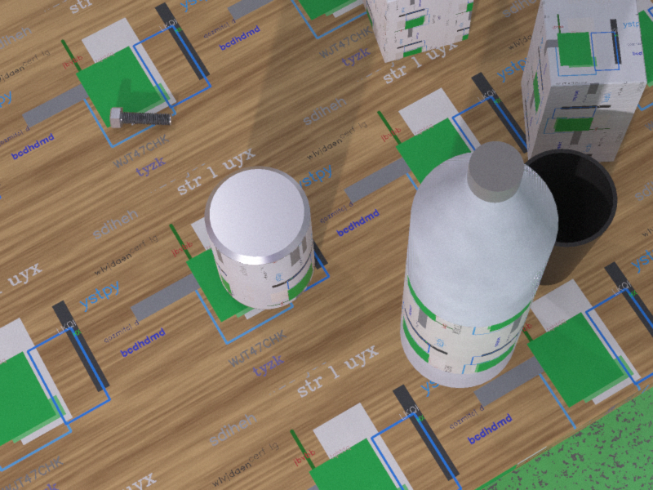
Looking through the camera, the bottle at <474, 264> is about 80.1 centimeters away.
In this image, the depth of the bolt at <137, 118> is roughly 110.1 centimeters.
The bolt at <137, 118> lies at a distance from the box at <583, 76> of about 35.6 centimeters.
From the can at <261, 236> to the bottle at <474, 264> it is 20.5 centimeters.
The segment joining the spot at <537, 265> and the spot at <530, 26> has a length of 37.5 centimeters.
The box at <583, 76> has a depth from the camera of 96.5 centimeters.
